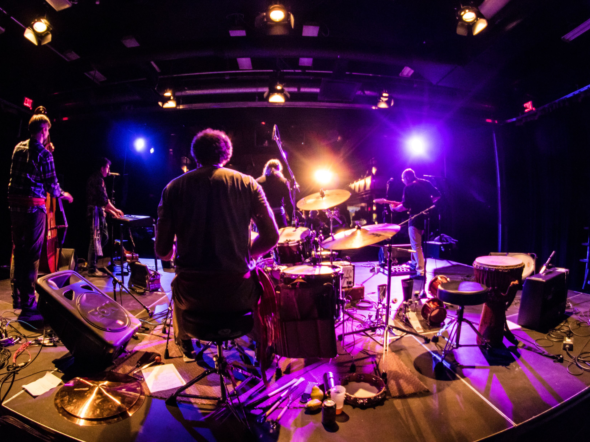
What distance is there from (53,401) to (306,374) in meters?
1.92

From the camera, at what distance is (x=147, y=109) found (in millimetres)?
7265

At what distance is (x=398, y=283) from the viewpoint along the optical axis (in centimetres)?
529

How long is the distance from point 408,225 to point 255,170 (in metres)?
5.12

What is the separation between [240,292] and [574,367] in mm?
3128

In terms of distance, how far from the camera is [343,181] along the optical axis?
11214 mm

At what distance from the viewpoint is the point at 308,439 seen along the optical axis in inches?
66.4

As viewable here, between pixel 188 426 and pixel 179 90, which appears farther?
pixel 179 90

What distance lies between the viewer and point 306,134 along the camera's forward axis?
811cm

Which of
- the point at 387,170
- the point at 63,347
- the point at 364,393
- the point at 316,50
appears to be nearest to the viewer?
the point at 364,393

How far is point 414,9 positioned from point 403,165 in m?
5.19

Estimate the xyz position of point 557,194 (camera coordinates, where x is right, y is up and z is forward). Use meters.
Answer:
(5.32, 0.54, 5.95)

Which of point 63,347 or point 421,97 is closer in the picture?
point 63,347

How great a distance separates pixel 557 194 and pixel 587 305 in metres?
2.59

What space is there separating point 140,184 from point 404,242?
28.1ft

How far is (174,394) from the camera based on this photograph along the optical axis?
198 cm

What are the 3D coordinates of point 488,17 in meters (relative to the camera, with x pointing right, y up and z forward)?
(3.08, 3.27, 4.62)

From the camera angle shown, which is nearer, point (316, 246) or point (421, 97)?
point (316, 246)

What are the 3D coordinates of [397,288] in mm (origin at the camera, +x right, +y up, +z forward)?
(1771, -1188, 4927)

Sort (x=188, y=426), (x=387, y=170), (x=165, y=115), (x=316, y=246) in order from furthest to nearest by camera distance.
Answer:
(x=387, y=170) → (x=165, y=115) → (x=316, y=246) → (x=188, y=426)

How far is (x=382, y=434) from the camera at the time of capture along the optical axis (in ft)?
5.73

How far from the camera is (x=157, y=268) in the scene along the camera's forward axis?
19.0 ft

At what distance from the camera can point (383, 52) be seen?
4859mm
